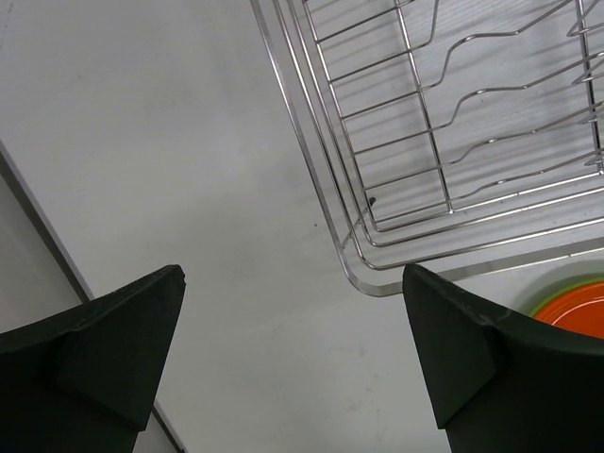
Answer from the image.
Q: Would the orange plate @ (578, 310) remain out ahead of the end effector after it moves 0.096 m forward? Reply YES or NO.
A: NO
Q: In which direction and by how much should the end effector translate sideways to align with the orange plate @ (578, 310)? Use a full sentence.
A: The lateral shift required before the jaws line up with the orange plate @ (578, 310) is 9.7 in to the right.
